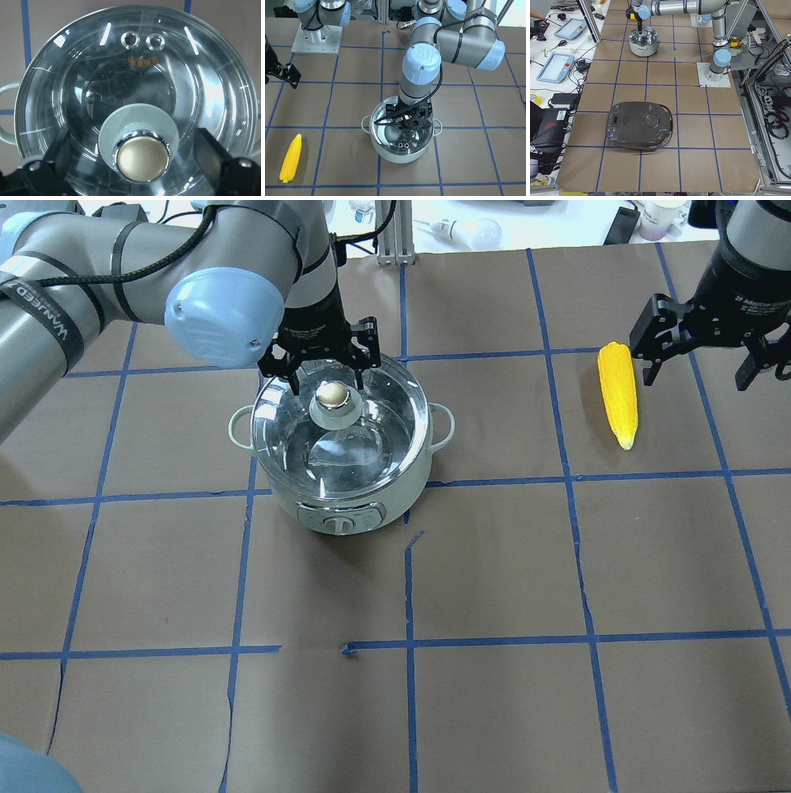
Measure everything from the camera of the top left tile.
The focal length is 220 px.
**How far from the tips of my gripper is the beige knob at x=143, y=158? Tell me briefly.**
1.7 centimeters.

